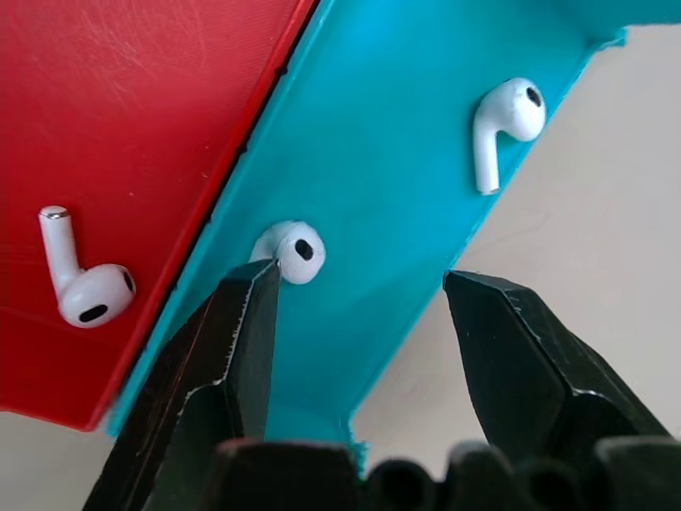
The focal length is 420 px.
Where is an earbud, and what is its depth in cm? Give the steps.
Position in the image: (93, 295)
Endpoints: (44, 243), (116, 315)
Apparent span = sqrt((116 - 44)**2 + (315 - 243)**2) = 102 px
True span ~ 2.5 cm
Depth = focal length * true span / apparent span = 420 * 2.5 / 102 = 10.3 cm
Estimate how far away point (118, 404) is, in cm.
9.3
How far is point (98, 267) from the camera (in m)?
0.105
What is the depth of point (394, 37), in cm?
10.5
